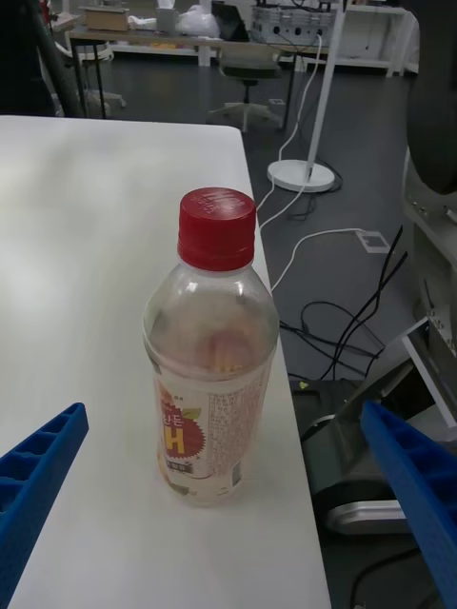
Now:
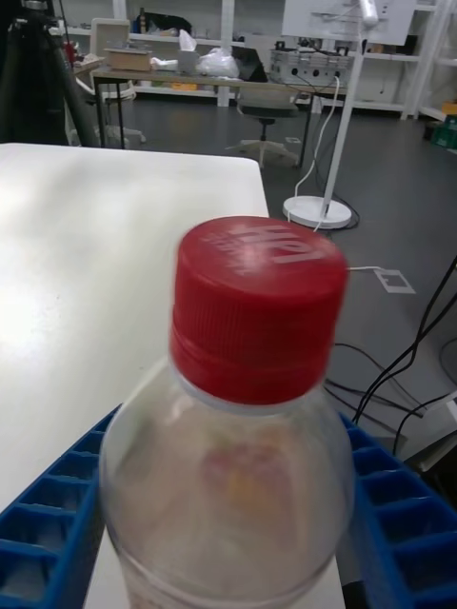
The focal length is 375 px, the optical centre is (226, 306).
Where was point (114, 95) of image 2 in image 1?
[92, 57]
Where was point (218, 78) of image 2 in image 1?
[198, 38]
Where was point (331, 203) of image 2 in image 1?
[315, 166]
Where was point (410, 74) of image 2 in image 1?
[396, 28]
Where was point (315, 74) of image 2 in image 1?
[297, 33]
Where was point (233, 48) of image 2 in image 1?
[213, 5]
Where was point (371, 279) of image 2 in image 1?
[353, 240]
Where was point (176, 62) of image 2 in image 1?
[155, 20]
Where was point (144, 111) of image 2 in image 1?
[122, 73]
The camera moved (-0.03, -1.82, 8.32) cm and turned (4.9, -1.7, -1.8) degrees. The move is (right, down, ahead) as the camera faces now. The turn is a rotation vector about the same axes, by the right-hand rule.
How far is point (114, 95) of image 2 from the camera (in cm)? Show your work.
In image 1: (92, 57)
Lens distortion: small
Without the rotation = (92, 57) rotated by (-4.9, 1.7, 1.8) degrees = (118, 99)
Shift in x = 118 - 114 = 4 px, too small to triangulate
Depth: about 312.4 cm
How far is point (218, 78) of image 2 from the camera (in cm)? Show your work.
In image 1: (198, 38)
Lens distortion: small
Without the rotation = (198, 38) rotated by (-4.9, 1.7, 1.8) degrees = (218, 84)
Shift in y = 84 - 78 = 6 px, too small to triangulate
Depth: about 238.9 cm
